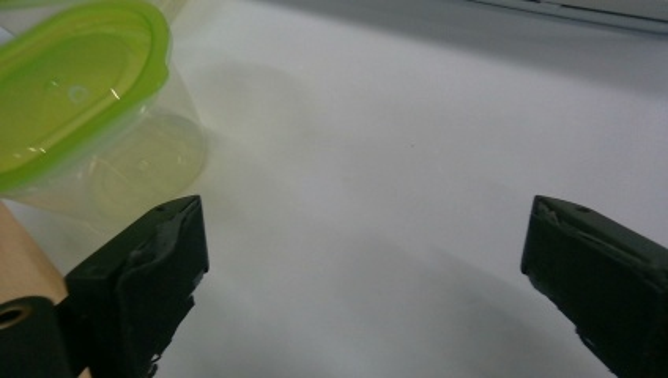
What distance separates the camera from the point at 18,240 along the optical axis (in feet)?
0.60

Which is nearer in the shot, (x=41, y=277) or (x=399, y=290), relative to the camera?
(x=399, y=290)

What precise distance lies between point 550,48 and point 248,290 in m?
0.19

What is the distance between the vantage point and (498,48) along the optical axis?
0.18 meters

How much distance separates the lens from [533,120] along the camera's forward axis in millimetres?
153

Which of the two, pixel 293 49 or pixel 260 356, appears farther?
pixel 293 49

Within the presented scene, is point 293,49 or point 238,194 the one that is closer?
point 238,194

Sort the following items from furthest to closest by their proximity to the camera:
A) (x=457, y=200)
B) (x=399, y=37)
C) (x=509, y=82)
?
1. (x=399, y=37)
2. (x=509, y=82)
3. (x=457, y=200)

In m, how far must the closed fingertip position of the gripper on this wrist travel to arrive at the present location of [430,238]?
0.04

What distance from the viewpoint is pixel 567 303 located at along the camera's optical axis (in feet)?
0.25

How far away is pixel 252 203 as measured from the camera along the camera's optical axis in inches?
6.41

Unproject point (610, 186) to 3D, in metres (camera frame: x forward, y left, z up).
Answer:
(0.132, -0.108, 0.001)

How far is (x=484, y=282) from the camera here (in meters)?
0.12

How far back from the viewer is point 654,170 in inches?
5.19

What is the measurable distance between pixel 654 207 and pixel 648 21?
0.10m

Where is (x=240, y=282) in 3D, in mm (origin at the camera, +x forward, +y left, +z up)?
(144, 39, -40)

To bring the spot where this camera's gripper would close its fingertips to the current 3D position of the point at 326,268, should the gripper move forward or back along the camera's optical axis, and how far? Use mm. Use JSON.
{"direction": "forward", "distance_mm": 27}

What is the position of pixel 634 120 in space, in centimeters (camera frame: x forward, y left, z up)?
(14.4, -12.7, 2.9)

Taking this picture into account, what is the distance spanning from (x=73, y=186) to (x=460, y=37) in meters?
0.24

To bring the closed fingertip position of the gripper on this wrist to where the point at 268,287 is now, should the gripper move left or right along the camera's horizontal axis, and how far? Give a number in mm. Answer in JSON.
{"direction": "left", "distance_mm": 35}

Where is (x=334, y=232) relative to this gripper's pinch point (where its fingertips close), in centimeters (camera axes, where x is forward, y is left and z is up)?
(3.4, 0.8, -1.2)

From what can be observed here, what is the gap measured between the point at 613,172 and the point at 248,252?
0.15 metres

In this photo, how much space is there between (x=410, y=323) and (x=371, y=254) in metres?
0.03

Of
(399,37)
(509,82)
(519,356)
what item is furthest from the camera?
(399,37)

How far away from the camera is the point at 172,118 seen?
8.19 inches

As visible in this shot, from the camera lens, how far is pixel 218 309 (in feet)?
0.46

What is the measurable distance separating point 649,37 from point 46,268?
0.32 meters
